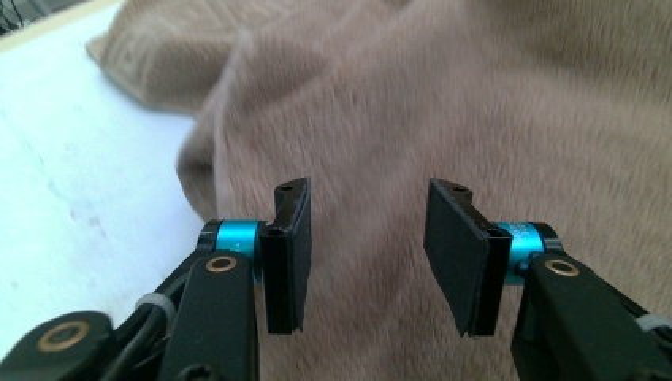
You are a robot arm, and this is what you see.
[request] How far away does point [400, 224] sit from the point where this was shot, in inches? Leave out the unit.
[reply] 5.5
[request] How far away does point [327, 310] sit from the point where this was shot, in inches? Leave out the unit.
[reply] 5.3
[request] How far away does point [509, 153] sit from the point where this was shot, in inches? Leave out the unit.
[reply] 6.4
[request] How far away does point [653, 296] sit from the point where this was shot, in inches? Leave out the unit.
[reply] 4.6
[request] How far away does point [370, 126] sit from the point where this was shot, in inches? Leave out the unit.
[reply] 6.4
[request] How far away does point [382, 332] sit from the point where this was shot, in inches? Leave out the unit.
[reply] 5.2
